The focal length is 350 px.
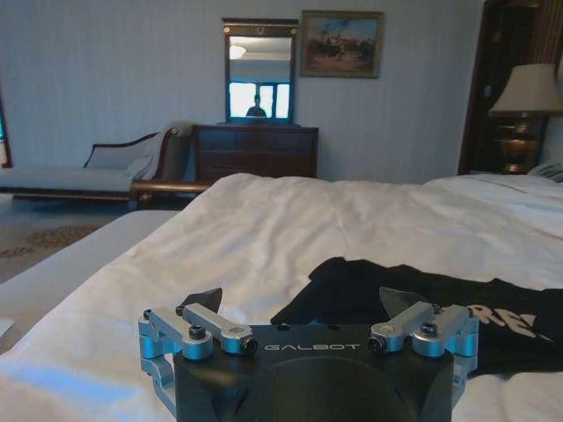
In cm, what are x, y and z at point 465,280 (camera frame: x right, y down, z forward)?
(34.9, 12.4, 66.0)

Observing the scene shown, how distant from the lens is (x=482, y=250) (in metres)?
0.821

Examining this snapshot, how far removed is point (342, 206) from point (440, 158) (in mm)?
3022

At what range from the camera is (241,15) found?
11.136 feet

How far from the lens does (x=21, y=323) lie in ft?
2.467

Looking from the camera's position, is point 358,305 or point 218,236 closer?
point 358,305

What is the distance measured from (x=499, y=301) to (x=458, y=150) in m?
3.581

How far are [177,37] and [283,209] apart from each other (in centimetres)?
312.7

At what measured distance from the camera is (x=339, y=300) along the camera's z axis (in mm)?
469

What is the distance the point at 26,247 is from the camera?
8.021ft

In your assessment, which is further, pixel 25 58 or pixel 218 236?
pixel 25 58

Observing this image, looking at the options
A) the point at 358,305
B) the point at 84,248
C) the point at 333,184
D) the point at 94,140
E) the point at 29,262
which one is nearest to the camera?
the point at 358,305

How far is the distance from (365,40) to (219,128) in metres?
1.711

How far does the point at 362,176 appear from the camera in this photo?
3.776 meters

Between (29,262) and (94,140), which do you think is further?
(94,140)

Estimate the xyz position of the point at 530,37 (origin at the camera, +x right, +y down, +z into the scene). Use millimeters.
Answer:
(2134, -1539, 2980)

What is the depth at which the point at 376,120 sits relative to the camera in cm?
364.0

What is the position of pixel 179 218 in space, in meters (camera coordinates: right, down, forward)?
(-0.272, 0.008, 0.918)

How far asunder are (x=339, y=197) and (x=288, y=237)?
1.783ft

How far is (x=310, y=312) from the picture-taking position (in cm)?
45.8

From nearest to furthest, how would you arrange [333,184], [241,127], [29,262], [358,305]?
[358,305] → [333,184] → [29,262] → [241,127]

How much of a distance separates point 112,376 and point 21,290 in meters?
0.745

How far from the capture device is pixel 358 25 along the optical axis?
3413 millimetres
